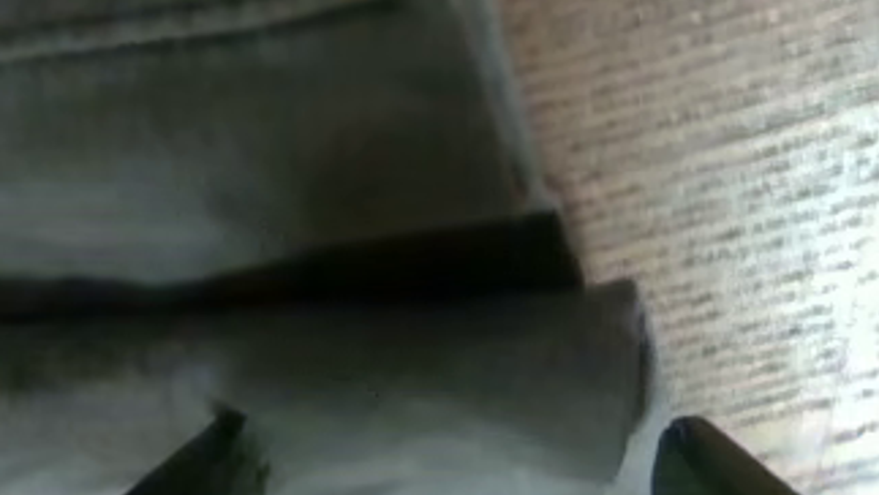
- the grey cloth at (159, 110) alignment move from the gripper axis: 3 centimetres to the left, then 4 centimetres up
